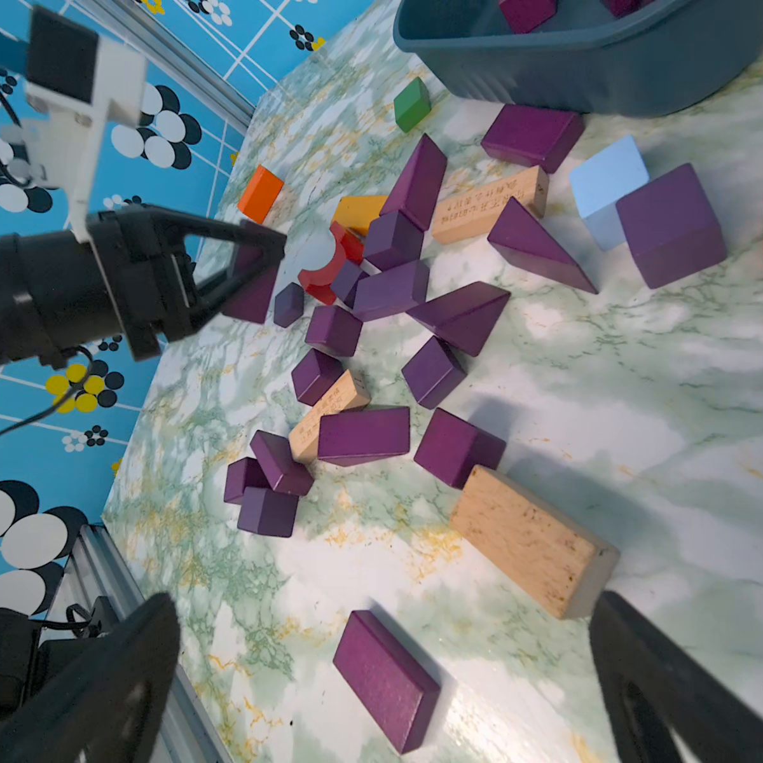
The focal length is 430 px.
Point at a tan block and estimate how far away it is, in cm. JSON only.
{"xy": [554, 557], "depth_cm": 16.0}
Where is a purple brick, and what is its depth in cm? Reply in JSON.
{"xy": [397, 690], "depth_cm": 20.0}
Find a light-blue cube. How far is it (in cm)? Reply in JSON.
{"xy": [613, 173], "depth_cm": 19.4}
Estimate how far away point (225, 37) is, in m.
0.656
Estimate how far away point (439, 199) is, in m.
0.315
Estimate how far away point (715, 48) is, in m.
0.178
